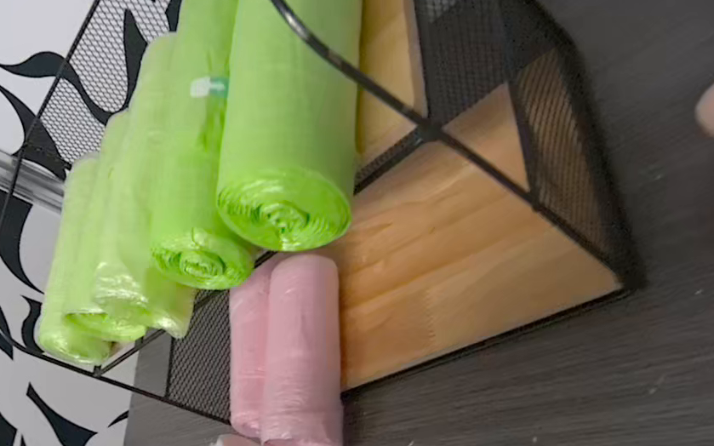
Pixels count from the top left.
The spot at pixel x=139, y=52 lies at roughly 60 cm from the camera.
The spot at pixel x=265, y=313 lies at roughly 44 cm from the camera.
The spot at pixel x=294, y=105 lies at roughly 21 cm from the camera.
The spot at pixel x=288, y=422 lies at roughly 37 cm from the camera.
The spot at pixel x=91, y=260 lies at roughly 30 cm from the camera.
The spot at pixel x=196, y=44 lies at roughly 28 cm from the camera.
